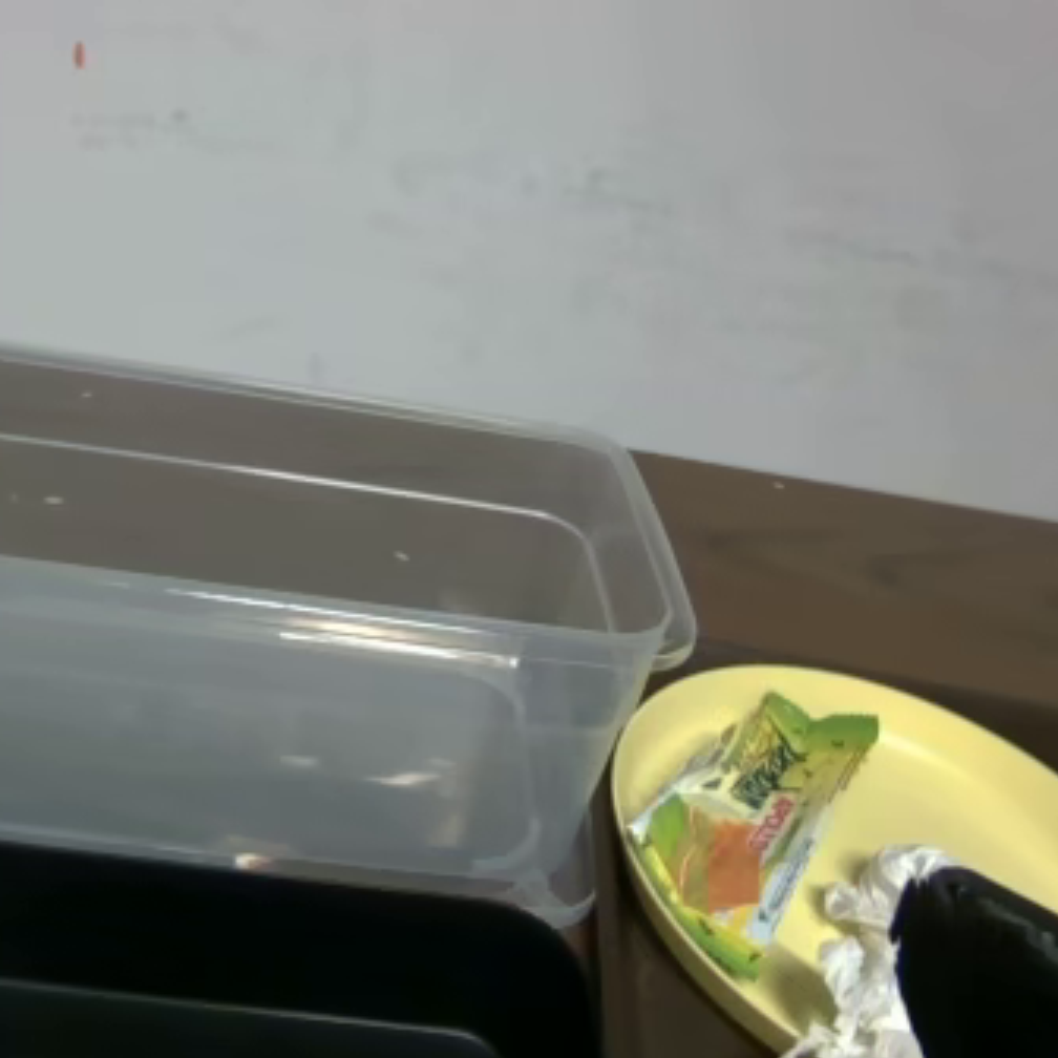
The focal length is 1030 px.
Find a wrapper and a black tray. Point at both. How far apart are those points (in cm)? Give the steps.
Wrapper: at (760, 817), depth ≈ 33.8 cm
Black tray: at (190, 993), depth ≈ 26.3 cm
Difference across the image ≈ 17.4 cm
Depth difference = 33.8 − 26.3 = 7.5 cm
Straight-line distance = √(difference across the image² + depth difference²) = √(17.4² + 7.5²) = 18.9 cm
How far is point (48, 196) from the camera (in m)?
0.551
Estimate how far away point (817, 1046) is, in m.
0.262
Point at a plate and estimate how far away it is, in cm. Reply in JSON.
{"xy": [1006, 823], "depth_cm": 36.1}
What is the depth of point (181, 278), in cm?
57.2
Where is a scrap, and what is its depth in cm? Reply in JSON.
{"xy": [854, 958], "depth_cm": 29.1}
